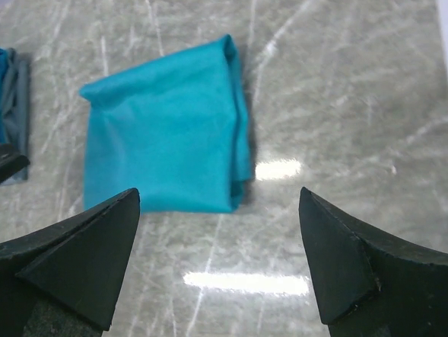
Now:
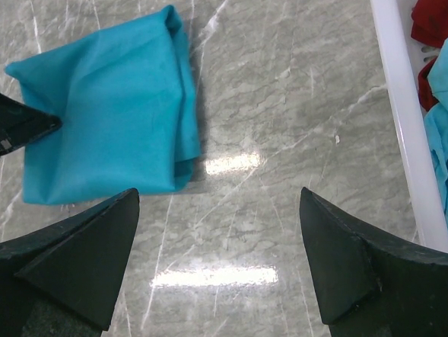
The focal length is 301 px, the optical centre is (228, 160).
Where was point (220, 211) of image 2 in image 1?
[269, 231]
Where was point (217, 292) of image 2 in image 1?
[262, 310]
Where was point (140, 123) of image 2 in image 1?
[197, 142]
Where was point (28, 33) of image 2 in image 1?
[96, 50]
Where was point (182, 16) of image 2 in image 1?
[241, 41]
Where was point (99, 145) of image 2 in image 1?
[157, 160]
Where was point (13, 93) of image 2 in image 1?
[80, 105]
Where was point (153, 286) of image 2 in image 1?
[199, 296]
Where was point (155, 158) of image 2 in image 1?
[210, 178]
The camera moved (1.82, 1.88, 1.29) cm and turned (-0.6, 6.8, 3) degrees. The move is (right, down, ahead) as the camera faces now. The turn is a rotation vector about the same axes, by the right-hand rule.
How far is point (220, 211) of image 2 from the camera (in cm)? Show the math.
In image 1: (269, 231)
Lens distortion: small
Corrected for the turn = (269, 231) rotated by (0.6, -6.8, -3) degrees = (237, 226)
Disparity in x = 237 - 220 = 17 px
Pixels from centre = 237 - 228 = 9 px
Depth = (focal length * move right - pixels from centre * move ahead) / disparity = (301 * 1.82 - 9 * 1.29) / 17 = (547.82 - 11.61) / 17 = 536.21 / 17 = 31.5 cm
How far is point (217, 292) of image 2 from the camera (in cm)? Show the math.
In image 1: (262, 310)
Lens distortion: small
Corrected for the turn = (262, 310) rotated by (0.6, -6.8, -3) degrees = (234, 304)
Disparity in x = 234 - 217 = 17 px
Pixels from centre = 234 - 228 = 6 px
Depth = (focal length * move right - pixels from centre * move ahead) / disparity = (301 * 1.82 - 6 * 1.29) / 17 = (547.82 - 7.74) / 17 = 540.08 / 17 = 31.8 cm
